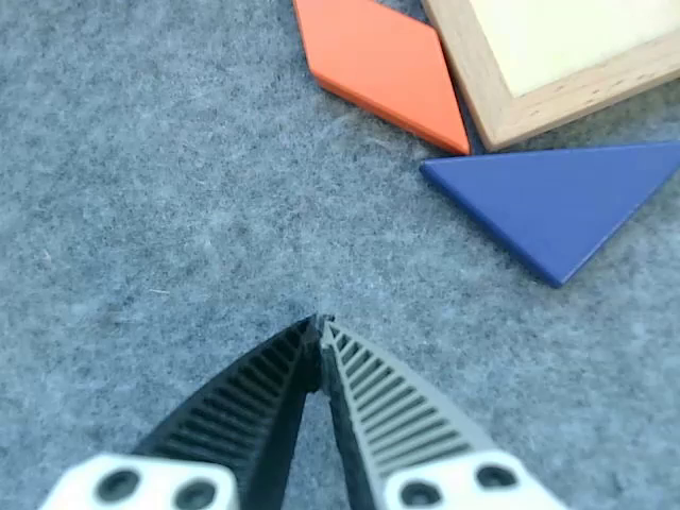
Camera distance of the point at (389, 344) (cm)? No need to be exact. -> It's 13 cm away.
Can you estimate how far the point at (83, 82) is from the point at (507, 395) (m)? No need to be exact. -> Around 0.16 m.
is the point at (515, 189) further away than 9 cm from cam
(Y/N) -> Y.
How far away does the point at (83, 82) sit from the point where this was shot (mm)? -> Its depth is about 156 mm.
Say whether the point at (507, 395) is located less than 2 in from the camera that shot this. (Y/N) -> N.
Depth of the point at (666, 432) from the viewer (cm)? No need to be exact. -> About 12 cm from the camera.
